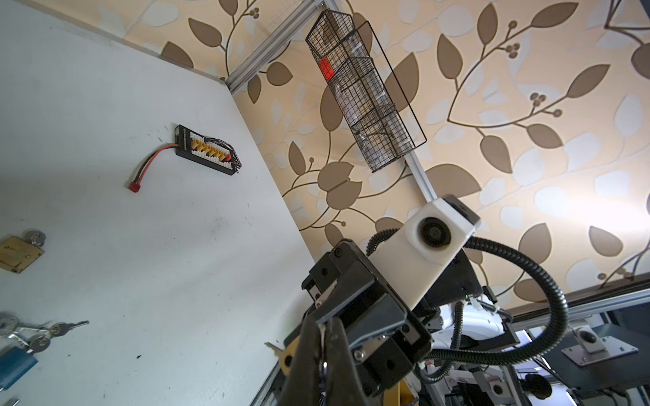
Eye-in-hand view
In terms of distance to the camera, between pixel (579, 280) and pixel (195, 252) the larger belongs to pixel (579, 280).
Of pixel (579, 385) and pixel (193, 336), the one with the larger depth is pixel (579, 385).
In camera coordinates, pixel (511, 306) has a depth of 64.5 cm.
